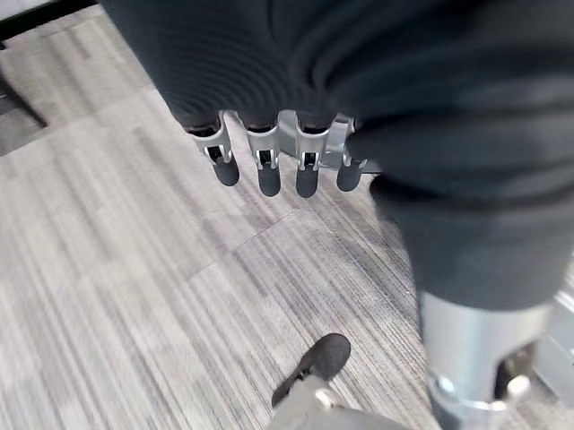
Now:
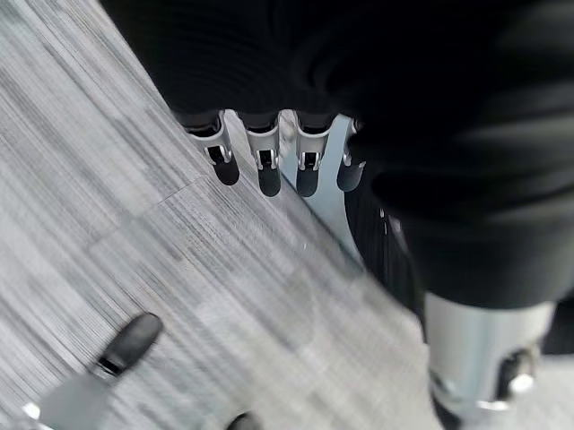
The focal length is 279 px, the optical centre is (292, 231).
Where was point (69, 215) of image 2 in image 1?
[179, 246]
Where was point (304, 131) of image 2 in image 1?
on the gripper
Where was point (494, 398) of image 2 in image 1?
on the gripper
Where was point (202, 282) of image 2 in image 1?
[285, 322]
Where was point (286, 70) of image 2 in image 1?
on the gripper
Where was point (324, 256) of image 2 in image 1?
hidden
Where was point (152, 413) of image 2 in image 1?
out of view
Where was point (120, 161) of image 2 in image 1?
[224, 199]
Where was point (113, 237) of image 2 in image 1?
[210, 268]
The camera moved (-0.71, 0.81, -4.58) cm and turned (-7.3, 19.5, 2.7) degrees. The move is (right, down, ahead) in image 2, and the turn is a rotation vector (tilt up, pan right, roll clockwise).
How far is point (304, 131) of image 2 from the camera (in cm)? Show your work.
Same point in image 1: it moves with the camera, so can't triangulate
Estimated depth ~ 14.0 cm
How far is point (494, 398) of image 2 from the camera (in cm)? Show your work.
Same point in image 1: it moves with the camera, so can't triangulate
Estimated depth ~ 7.5 cm
